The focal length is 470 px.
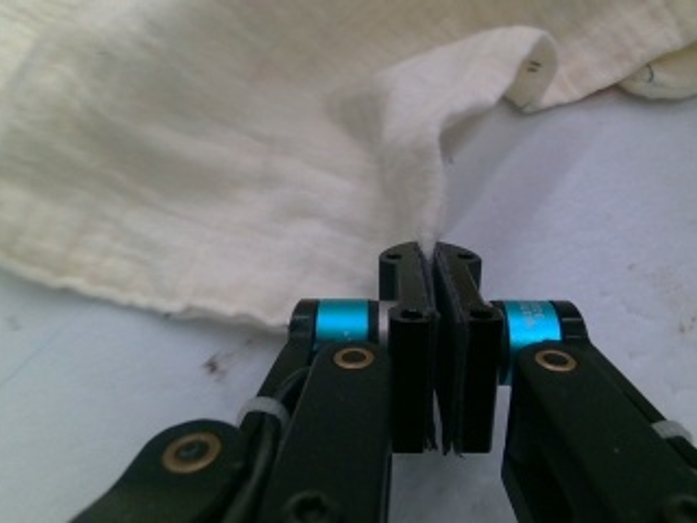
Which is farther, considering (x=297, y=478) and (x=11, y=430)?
(x=11, y=430)

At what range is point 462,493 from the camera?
100mm

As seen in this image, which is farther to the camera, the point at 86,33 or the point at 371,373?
the point at 86,33

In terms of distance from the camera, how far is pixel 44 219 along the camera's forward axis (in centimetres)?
13.7

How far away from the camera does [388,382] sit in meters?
0.07

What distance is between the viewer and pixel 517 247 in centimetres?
12.4

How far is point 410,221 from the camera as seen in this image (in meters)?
0.11

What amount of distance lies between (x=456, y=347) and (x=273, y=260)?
5.4 centimetres

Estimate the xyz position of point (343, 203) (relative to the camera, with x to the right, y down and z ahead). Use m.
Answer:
(-0.001, -0.015, 0.123)

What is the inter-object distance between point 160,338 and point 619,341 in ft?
0.38

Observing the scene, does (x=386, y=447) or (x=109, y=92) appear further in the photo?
(x=109, y=92)

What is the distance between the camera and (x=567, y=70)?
0.476ft

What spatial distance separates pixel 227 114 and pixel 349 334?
8.2cm

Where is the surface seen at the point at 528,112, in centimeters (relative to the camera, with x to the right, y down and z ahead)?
(5.6, -4.6, 14.3)

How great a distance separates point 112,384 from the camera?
0.394ft

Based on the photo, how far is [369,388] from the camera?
0.209 feet

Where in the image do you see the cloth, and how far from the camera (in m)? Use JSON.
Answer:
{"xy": [188, 164], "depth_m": 0.133}

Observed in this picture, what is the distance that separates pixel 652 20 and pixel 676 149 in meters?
0.04
